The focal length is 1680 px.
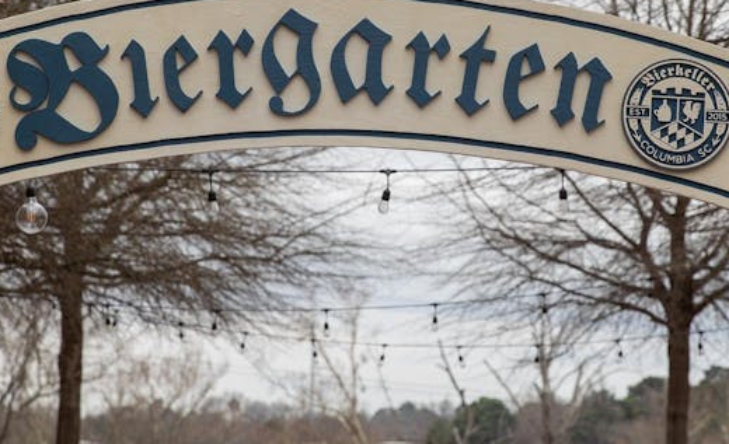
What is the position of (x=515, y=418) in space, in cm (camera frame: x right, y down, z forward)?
(463, 603, 5230)

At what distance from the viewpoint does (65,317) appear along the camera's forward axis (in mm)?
20860

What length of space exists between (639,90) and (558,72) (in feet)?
1.38

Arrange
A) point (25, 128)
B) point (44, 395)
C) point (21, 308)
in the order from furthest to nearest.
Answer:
point (44, 395)
point (21, 308)
point (25, 128)

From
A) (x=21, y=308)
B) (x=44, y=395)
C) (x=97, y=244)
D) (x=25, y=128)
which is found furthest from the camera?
(x=44, y=395)

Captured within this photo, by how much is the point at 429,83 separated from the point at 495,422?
143 ft

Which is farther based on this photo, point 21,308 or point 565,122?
point 21,308

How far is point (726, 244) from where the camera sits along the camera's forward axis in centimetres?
2039

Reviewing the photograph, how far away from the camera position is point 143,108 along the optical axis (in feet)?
27.8

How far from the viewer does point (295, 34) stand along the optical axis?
27.9ft

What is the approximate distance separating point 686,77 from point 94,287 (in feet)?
43.4

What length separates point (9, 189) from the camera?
46.0ft

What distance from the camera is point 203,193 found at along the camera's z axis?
1849 centimetres

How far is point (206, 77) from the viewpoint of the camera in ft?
27.9

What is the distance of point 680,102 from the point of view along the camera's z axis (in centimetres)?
855

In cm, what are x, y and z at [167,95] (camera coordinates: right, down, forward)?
(-100, -64, 849)

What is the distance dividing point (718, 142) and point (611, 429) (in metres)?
49.5

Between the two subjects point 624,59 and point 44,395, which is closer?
point 624,59

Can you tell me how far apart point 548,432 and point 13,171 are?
29890mm

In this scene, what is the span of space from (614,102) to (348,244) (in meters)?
12.4

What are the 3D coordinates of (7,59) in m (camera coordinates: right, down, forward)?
(-1.80, -0.82, 8.39)

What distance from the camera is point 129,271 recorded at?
18175mm

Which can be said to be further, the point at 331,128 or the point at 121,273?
the point at 121,273
